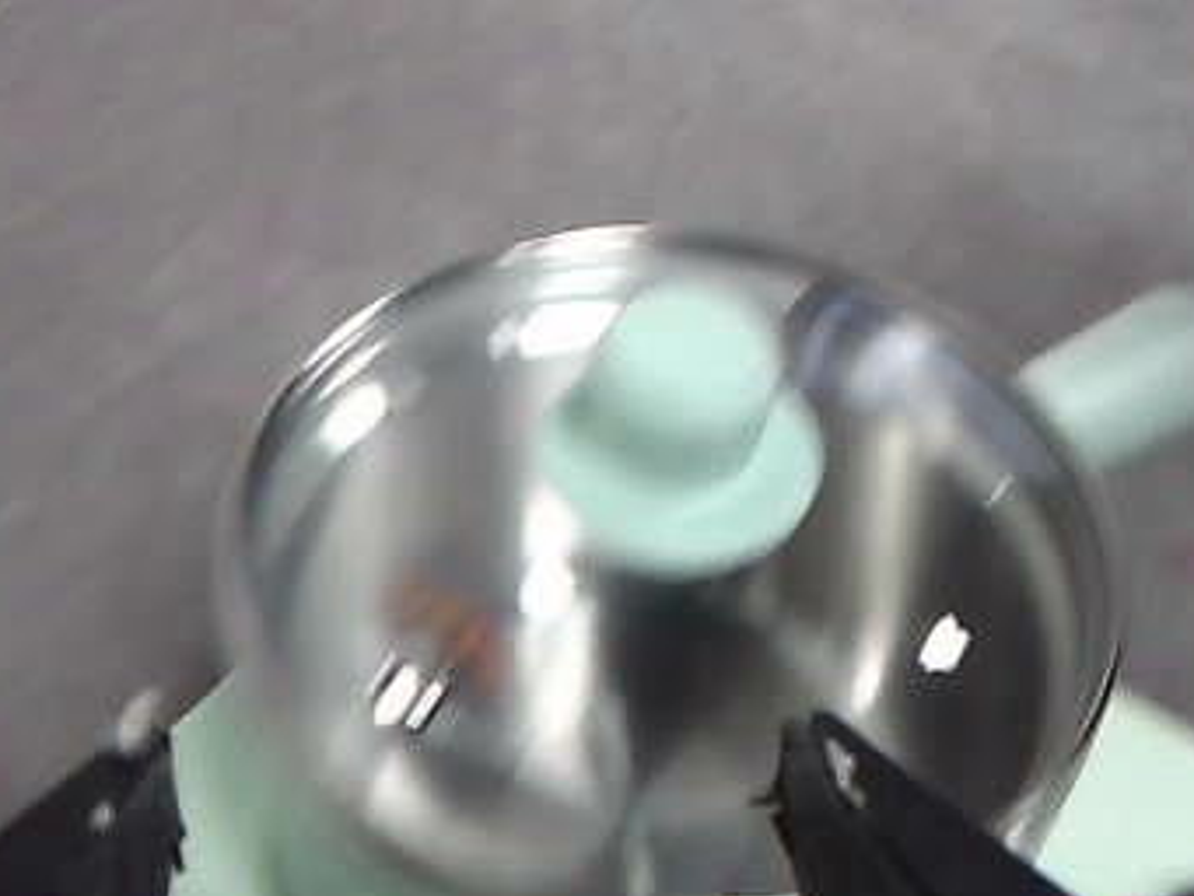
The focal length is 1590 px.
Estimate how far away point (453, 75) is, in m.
0.657
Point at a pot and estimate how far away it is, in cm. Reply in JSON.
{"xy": [523, 659], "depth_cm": 32.7}
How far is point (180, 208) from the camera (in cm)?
59.4
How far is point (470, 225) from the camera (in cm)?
58.6
